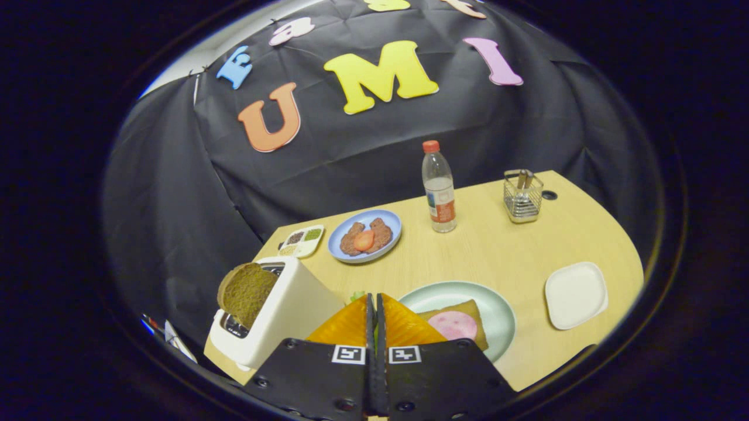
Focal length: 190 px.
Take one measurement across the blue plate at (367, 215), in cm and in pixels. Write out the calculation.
Physical size ≈ 20.9 cm
Edges: (328, 249), (401, 225)
Apparent size = √((401 − 328)² + (249 − 225)²) = 77 px
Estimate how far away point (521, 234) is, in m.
0.33
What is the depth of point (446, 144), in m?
0.62
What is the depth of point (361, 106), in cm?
58.9
